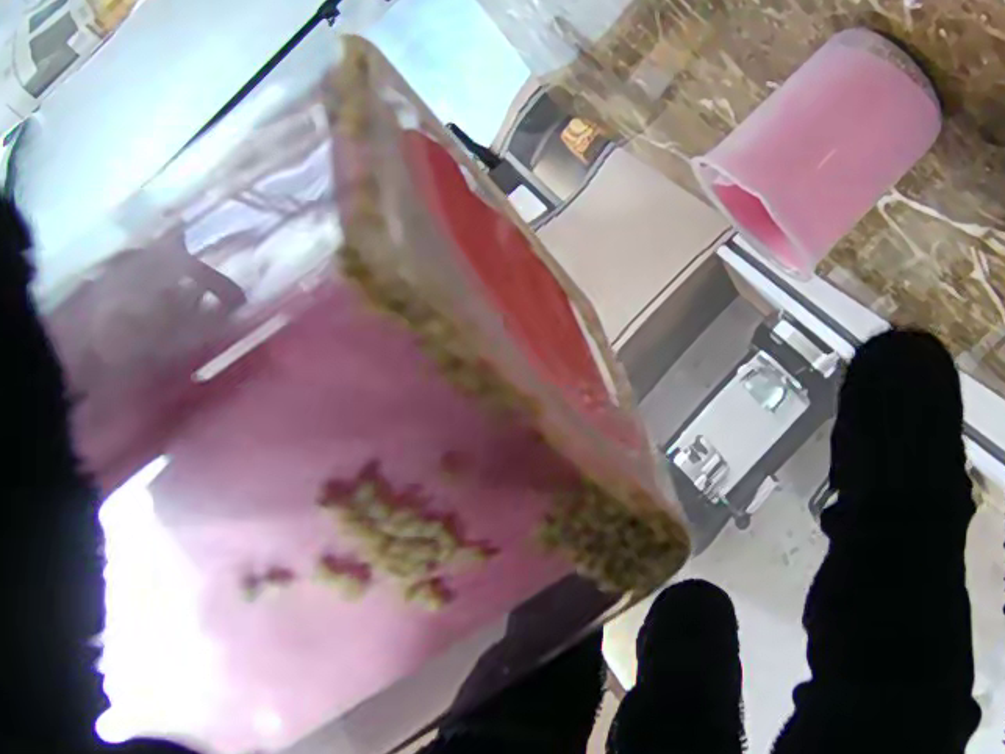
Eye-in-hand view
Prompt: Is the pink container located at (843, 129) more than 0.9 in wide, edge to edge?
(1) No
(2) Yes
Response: (2) Yes

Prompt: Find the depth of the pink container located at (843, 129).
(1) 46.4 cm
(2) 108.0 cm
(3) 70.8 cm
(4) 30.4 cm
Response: (4) 30.4 cm

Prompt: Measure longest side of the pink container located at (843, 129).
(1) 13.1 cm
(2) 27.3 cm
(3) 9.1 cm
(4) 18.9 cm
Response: (3) 9.1 cm

